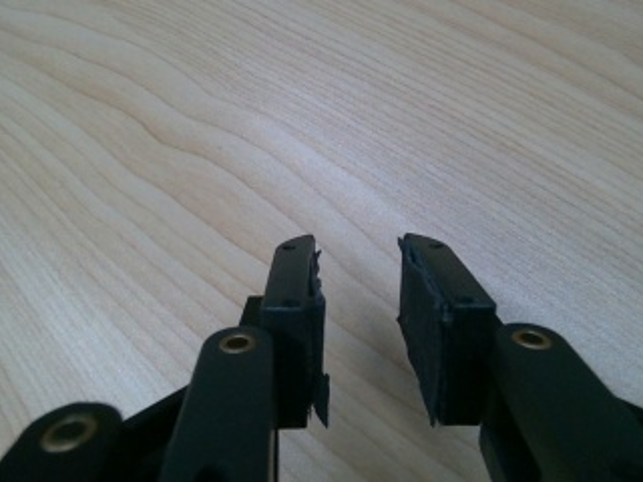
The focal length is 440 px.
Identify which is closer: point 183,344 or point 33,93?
point 183,344

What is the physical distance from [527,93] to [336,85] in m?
0.07

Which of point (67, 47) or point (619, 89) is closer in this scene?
point (619, 89)

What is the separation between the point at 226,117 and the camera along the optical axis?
16.6 cm

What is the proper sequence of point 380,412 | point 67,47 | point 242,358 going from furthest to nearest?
point 67,47
point 380,412
point 242,358

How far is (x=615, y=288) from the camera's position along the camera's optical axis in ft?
0.40

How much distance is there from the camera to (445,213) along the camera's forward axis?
13.8cm

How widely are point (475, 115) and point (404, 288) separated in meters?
0.09

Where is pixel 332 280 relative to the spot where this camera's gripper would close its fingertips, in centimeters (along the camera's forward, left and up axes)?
(2.2, 0.6, -0.6)

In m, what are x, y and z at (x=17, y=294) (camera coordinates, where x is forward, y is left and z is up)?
(0.146, 0.102, -0.018)

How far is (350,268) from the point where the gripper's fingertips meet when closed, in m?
0.02

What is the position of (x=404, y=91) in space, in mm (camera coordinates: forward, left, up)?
(160, -31, 55)

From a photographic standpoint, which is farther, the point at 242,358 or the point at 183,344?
the point at 183,344

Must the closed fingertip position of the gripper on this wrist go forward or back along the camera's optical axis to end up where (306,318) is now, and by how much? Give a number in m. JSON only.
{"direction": "back", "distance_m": 0.039}

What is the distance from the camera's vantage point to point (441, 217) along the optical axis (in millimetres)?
138

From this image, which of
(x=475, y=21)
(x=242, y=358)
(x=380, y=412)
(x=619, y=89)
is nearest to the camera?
(x=242, y=358)

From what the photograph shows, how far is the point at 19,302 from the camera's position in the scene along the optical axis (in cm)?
14.4

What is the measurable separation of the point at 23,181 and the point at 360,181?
0.421ft

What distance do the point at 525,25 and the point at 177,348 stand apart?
0.17 metres

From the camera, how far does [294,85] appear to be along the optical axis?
16.8 cm

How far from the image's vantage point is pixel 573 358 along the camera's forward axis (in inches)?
2.53

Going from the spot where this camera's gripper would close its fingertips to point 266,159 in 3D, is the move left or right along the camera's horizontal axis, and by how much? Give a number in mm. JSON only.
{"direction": "left", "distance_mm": 29}

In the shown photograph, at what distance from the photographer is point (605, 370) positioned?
0.374 feet

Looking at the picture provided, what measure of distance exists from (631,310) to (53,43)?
0.814ft

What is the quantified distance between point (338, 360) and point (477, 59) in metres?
0.12

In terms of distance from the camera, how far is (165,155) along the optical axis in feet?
0.53

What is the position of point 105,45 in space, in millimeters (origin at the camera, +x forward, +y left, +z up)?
(193, 96, 87)
